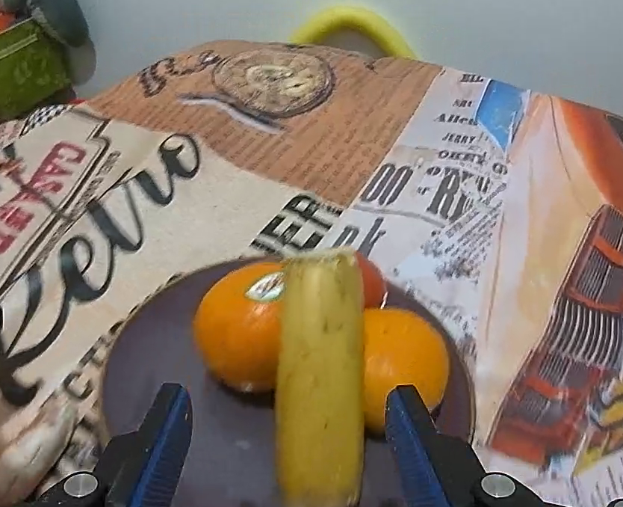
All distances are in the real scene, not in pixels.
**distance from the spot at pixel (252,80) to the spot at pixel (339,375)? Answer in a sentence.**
In the real scene, the spot at pixel (252,80) and the spot at pixel (339,375) are separated by 38.7 centimetres, point to point.

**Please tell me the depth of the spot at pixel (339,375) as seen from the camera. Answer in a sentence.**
Looking through the camera, the spot at pixel (339,375) is about 17.3 centimetres away.

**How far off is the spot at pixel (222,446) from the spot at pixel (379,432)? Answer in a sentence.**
The 3D distance between the spot at pixel (379,432) and the spot at pixel (222,446) comes to 7.8 centimetres.

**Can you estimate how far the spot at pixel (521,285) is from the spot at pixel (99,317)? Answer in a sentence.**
The segment joining the spot at pixel (99,317) and the spot at pixel (521,285) has a length of 27.7 centimetres.

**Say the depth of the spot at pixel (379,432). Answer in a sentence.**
The range from the camera to the spot at pixel (379,432) is 21.5 centimetres.

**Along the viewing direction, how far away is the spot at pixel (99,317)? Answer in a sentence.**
From the lens, the spot at pixel (99,317) is about 27.2 centimetres away.

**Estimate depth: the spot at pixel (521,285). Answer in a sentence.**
From where the picture was taken, the spot at pixel (521,285) is about 28.7 centimetres away.

